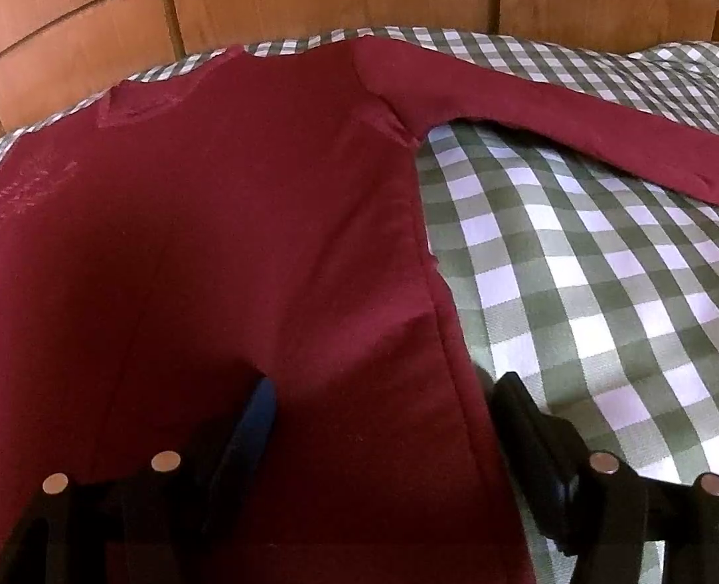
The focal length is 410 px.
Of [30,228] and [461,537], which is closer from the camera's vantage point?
[461,537]

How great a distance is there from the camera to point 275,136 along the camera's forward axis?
214 millimetres

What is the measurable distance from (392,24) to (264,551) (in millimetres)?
489

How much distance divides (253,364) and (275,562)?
63 millimetres

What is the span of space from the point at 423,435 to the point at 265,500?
46 mm

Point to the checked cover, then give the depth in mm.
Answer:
(648, 336), 121 mm

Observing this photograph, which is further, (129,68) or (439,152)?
(129,68)

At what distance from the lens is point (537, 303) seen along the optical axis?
13.6 cm

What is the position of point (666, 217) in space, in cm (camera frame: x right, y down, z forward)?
(15.9, -3.8, 16.6)

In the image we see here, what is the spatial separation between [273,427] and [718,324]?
0.172m

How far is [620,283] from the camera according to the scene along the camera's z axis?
139 mm

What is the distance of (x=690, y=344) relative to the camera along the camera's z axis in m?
0.114

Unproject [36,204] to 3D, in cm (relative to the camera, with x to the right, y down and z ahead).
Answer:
(-22.7, -5.9, 21.5)

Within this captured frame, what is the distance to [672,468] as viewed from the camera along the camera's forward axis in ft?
0.283

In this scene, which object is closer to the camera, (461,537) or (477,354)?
(461,537)

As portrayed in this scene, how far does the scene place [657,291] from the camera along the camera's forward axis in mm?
134

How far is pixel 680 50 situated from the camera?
310mm

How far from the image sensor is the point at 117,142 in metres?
0.250
